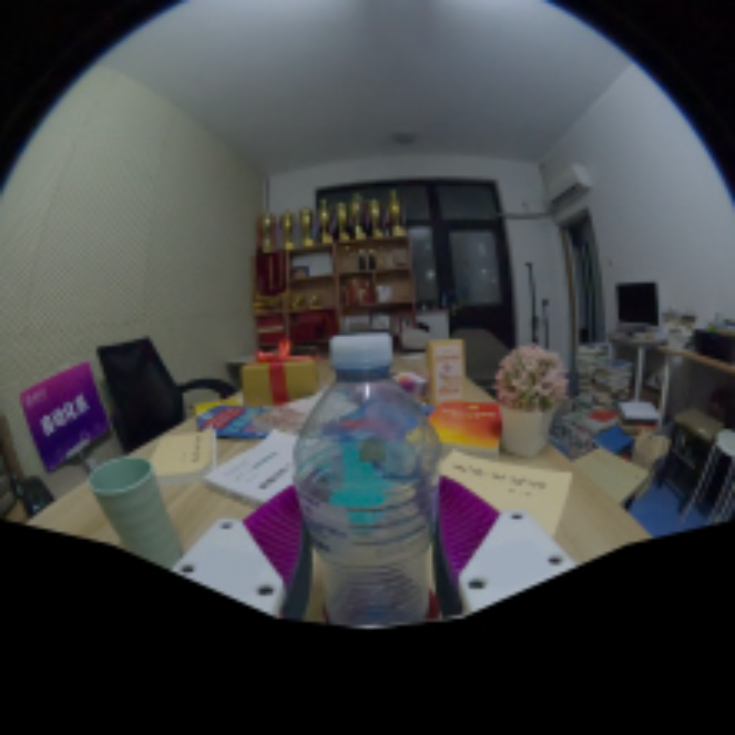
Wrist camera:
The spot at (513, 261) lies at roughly 3.09 m from the camera.
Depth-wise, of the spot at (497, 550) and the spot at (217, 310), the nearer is the spot at (497, 550).
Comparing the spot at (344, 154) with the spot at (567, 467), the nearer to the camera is the spot at (567, 467).
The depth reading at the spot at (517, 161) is 2.78 m.
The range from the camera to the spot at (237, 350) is 2.81 m.
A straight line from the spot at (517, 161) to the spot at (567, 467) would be 4.21 m long.
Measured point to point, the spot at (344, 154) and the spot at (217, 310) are 2.38 m apart.
